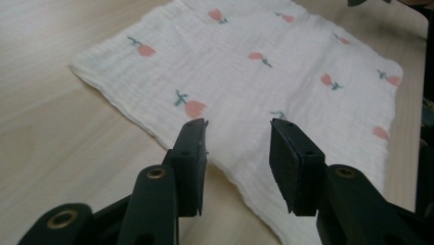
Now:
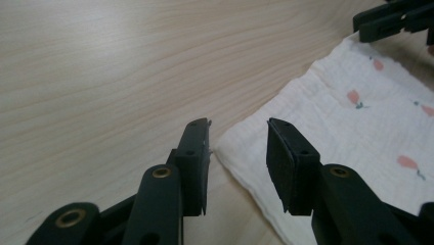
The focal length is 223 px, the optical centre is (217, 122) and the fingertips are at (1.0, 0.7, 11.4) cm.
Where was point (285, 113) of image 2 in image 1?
[142, 33]
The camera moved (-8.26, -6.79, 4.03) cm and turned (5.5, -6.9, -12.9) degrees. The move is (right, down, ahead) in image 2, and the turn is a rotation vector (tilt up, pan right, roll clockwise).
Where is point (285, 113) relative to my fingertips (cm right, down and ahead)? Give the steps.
In image 1: (142, 33)
Lens distortion: small
Without the rotation = (142, 33) rotated by (-5.5, 6.9, 12.9) degrees = (191, 48)
Parallax in x = 191 - 285 = -94 px
Pixels from centre = 191 - 217 = -26 px
Depth = (focal length * move right - pixels from centre * move ahead) / parallax = (223 * (-8.26) - (-26) * 4.03) / (-94) = (-1841.98 - (-104.78)) / (-94) = -1737.2 / (-94) = 18.5 cm
Right of the camera = (x - centre x) * depth / focal length = (285 - 217) * 18.5 / 223 = 5.6 cm
Down from the camera = (y - centre y) * depth / focal length = (113 - 122) * 18.5 / 223 = -0.7 cm
From the fingertips = (right, down, depth) - fingertips = (5.6, -0.7, 18.5) - (1.0, 0.7, 11.4) = (4.6, -1.4, 7.1) cm
Between the fingers? no
